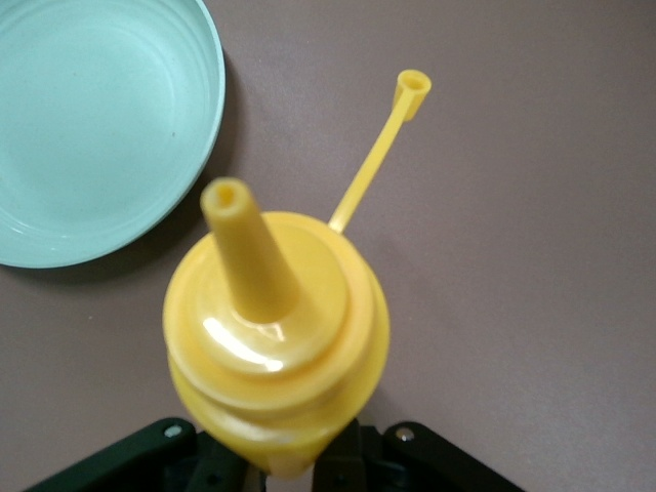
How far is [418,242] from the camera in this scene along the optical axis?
0.227 metres

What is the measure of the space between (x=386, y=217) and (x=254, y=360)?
6.46 inches

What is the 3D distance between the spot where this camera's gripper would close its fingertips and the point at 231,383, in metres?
0.092

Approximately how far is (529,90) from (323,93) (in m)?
0.123

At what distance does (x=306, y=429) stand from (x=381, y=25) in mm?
241

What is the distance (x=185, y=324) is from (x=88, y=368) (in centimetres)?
19.2

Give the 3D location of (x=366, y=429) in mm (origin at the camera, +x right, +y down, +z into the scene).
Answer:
(11, 56, 121)

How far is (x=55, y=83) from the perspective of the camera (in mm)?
247

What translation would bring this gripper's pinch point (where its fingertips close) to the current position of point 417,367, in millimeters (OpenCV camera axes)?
(59, 7, 55)

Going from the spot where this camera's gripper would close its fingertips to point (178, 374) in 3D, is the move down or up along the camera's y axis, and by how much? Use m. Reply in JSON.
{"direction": "up", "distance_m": 0.033}

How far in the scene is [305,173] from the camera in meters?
0.235

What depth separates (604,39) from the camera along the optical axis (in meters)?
0.235

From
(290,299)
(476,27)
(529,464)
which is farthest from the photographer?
(476,27)

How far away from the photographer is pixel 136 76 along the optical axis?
0.245 metres

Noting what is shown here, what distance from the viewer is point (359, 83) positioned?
0.788ft

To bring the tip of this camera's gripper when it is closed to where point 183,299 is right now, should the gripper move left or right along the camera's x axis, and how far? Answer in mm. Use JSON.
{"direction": "left", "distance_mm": 21}

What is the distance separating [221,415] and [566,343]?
202mm

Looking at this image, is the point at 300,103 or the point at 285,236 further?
the point at 300,103

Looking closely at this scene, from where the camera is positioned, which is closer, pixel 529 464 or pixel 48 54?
pixel 529 464

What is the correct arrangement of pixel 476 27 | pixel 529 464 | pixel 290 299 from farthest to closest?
1. pixel 476 27
2. pixel 529 464
3. pixel 290 299

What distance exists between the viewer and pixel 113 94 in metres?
0.245

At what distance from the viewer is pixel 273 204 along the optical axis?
234mm

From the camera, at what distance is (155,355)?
228mm

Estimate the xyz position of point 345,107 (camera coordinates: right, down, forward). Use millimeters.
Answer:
(9, -85, 239)

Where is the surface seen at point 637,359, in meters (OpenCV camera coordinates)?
(0.166, 0.061, 0.212)

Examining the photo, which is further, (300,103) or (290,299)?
(300,103)

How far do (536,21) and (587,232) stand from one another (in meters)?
0.132
